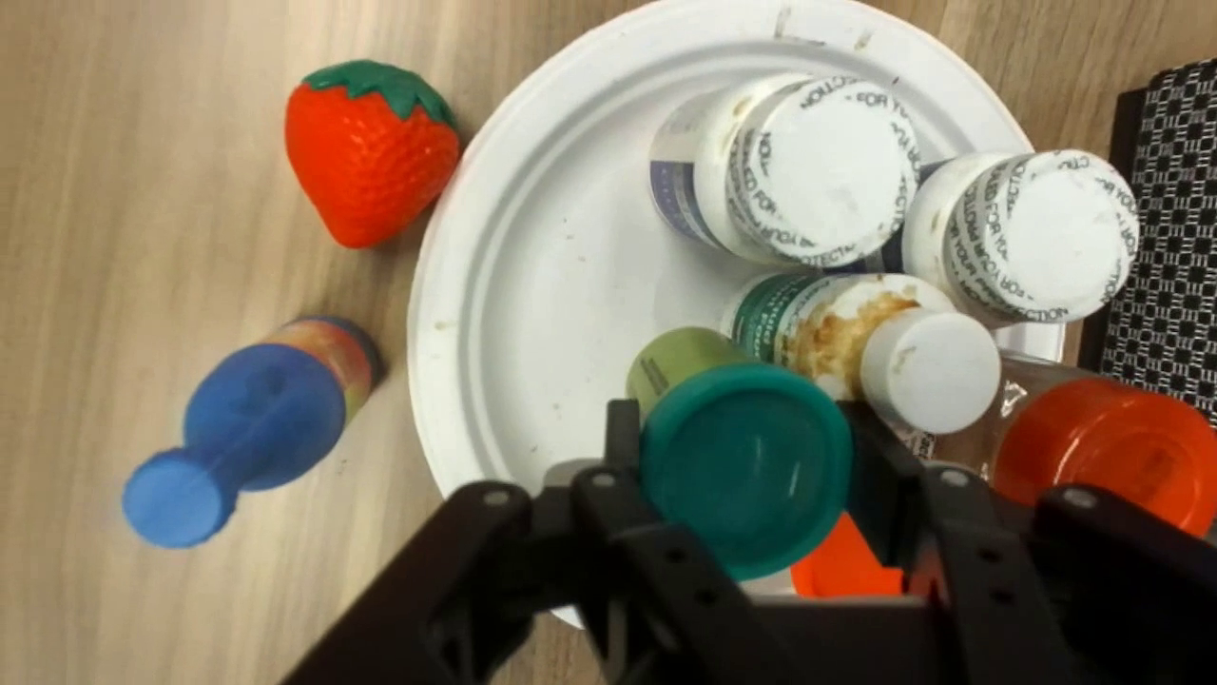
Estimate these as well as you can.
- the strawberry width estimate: 44 millimeters.
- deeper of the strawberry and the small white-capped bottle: The strawberry.
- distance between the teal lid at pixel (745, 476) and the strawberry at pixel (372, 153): 121 millimeters.
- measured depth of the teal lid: 159 millimeters.
